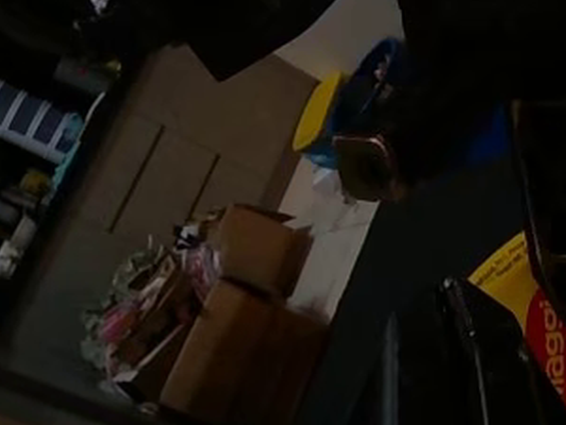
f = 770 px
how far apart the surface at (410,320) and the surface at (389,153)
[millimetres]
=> 90
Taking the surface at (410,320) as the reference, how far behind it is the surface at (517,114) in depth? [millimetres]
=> 90
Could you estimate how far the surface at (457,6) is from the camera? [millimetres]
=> 166
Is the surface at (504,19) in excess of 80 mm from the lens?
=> Yes
